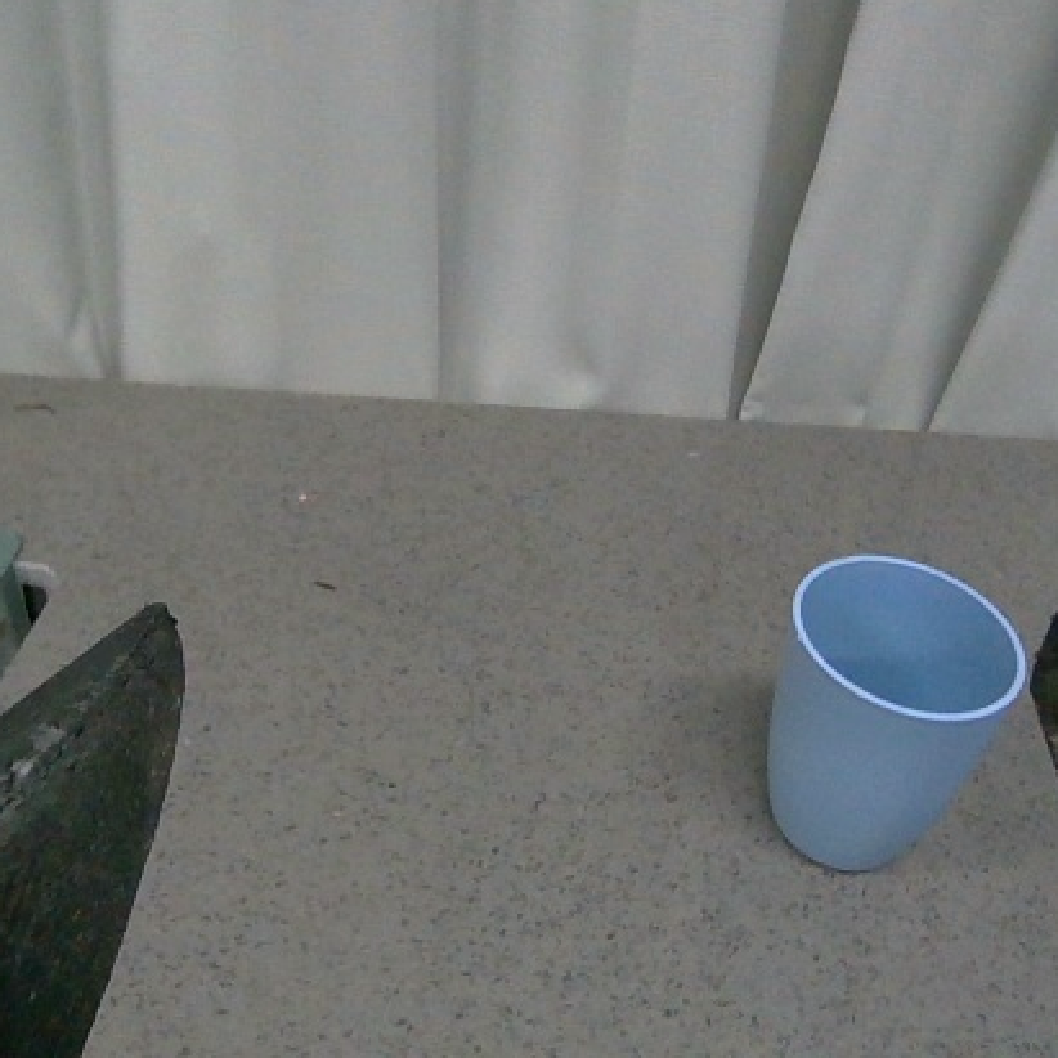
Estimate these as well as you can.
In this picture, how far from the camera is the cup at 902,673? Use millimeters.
Approximately 402 mm.
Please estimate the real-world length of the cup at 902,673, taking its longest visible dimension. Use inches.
Approximately 4.6 in.
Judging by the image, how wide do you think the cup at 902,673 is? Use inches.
Approximately 2.8 in.
